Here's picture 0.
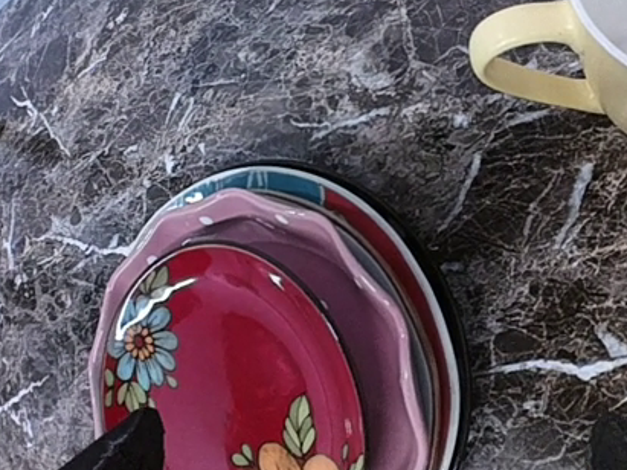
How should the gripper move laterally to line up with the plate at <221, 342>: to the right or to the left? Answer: Left.
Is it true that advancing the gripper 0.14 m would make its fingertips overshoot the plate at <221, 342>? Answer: Yep.
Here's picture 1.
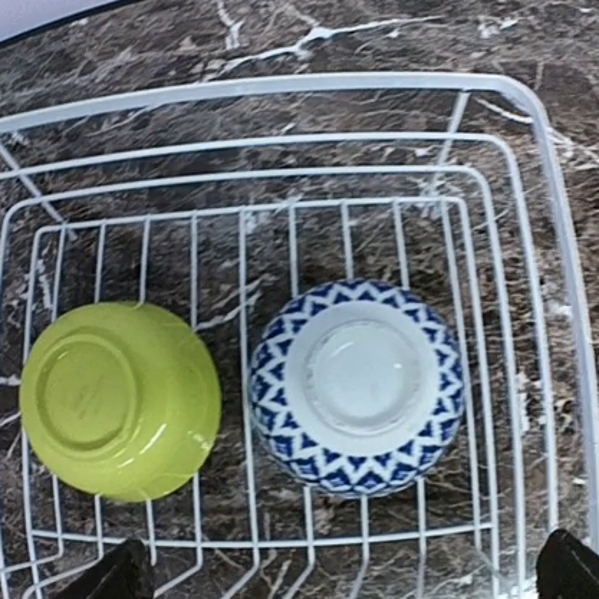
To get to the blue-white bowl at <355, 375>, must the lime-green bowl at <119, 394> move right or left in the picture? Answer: Right.
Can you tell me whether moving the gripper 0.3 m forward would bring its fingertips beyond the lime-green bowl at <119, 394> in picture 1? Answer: Yep.
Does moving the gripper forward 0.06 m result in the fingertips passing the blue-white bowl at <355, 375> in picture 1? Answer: Nope.
